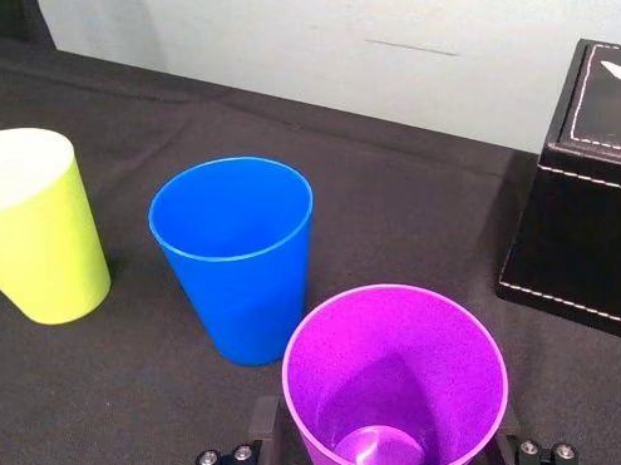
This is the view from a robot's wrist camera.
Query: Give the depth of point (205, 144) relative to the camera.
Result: Point (205, 144) appears at a camera distance of 38.2 centimeters.
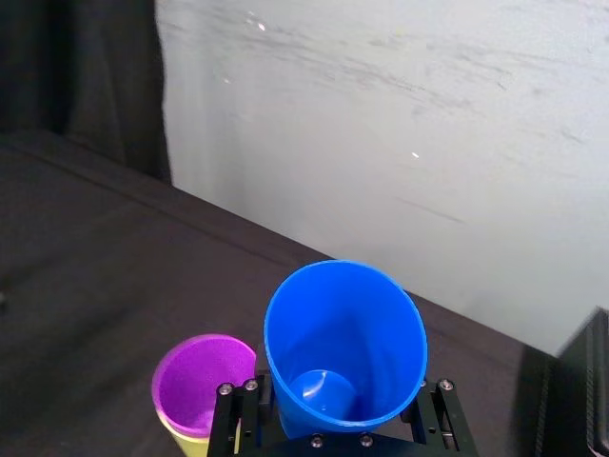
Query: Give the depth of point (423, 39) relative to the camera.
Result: Point (423, 39) appears at a camera distance of 52.4 centimeters.
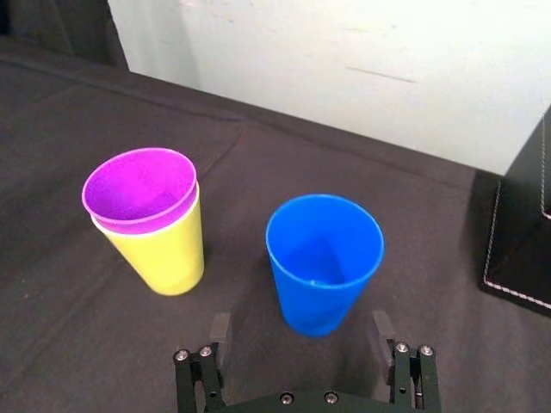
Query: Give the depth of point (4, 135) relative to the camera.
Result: Point (4, 135) appears at a camera distance of 38.4 centimeters.
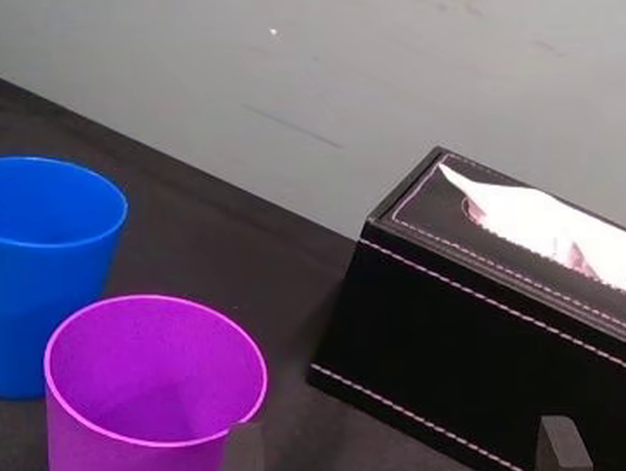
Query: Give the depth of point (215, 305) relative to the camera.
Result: Point (215, 305) appears at a camera distance of 36.7 centimeters.
